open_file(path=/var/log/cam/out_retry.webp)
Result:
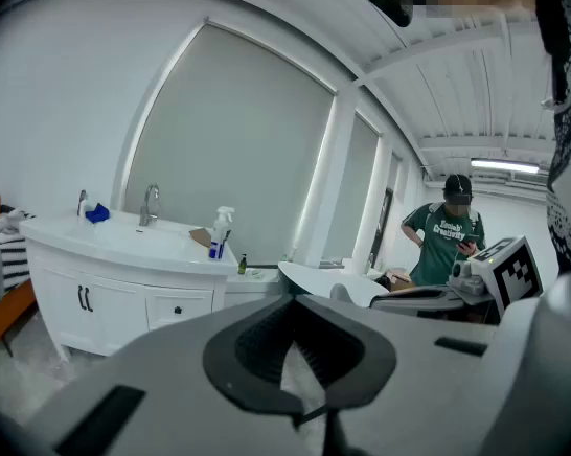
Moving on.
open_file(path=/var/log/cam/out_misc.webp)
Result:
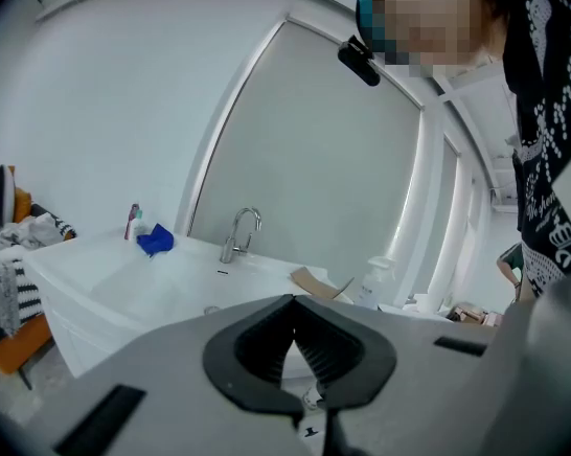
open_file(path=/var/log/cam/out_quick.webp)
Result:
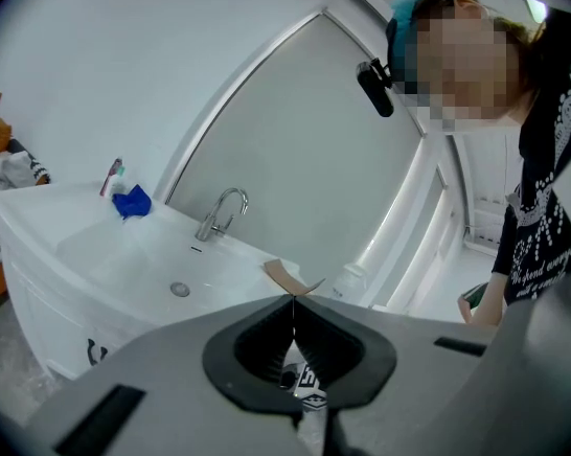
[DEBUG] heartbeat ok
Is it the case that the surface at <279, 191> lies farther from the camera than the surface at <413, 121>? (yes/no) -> no
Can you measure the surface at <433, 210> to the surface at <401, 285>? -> 4 ft
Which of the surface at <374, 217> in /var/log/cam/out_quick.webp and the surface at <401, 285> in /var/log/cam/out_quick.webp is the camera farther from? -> the surface at <401, 285> in /var/log/cam/out_quick.webp
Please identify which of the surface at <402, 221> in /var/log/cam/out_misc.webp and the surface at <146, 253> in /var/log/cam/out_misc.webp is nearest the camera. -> the surface at <146, 253> in /var/log/cam/out_misc.webp
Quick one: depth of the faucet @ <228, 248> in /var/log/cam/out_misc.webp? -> 2 ft
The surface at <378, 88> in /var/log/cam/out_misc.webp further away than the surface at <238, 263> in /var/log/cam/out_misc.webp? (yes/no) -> yes
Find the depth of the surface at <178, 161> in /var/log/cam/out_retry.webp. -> 3 ft
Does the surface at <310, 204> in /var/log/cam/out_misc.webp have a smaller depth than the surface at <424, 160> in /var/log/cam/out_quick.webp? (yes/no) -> yes
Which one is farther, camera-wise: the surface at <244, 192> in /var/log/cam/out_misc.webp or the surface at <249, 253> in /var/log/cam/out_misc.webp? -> the surface at <244, 192> in /var/log/cam/out_misc.webp
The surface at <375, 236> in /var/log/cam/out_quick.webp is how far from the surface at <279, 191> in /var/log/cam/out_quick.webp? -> 3 ft
